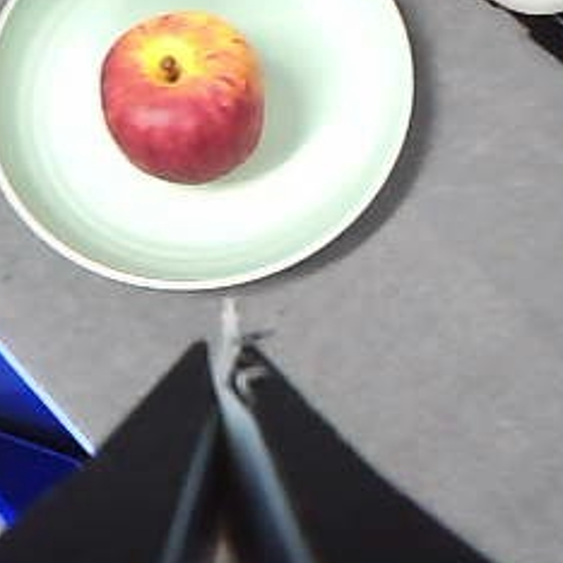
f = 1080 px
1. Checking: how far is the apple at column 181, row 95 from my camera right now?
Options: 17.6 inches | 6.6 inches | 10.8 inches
17.6 inches
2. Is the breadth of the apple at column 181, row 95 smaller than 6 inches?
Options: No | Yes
Yes
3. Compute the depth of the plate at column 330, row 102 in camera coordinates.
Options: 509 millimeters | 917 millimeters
509 millimeters
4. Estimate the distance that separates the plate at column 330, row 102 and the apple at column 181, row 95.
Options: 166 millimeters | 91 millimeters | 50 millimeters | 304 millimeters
91 millimeters
